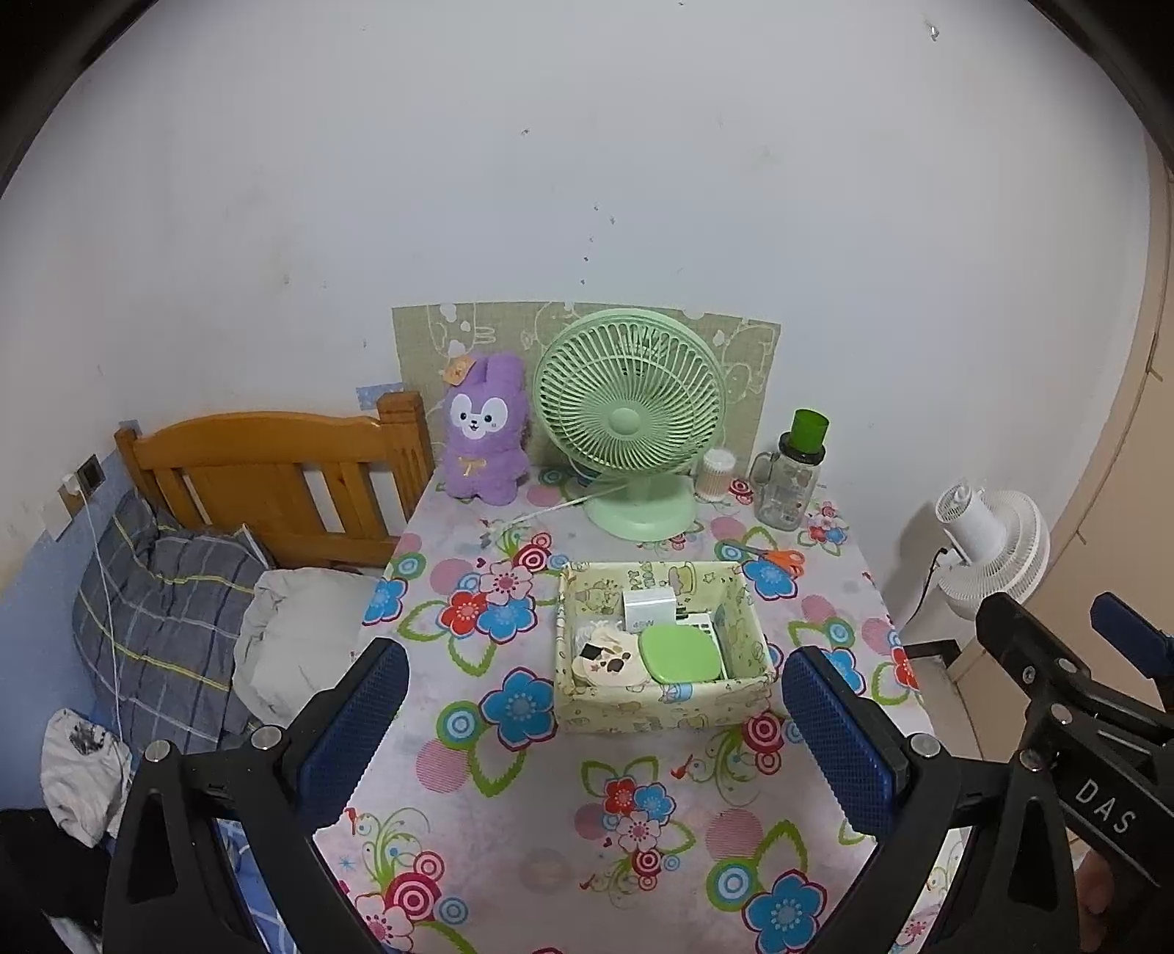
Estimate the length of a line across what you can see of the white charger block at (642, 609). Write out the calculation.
Physical span ≈ 5.9 cm
Endpoints: (623, 613), (677, 604)
Span in the image = sqrt((677 - 623)^2 + (613 - 604)^2) = 55 px
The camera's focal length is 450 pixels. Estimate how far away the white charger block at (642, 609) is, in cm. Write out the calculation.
Distance = focal length * physical span / span in the image = 450 * 5.9 / 55 = 48.3 cm
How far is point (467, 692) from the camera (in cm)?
45.1
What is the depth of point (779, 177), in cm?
45.8
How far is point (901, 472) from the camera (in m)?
0.77
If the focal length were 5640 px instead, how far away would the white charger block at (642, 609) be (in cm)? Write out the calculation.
Distance = focal length * physical span / span in the image = 5640 * 5.9 / 55 = 605.0 cm
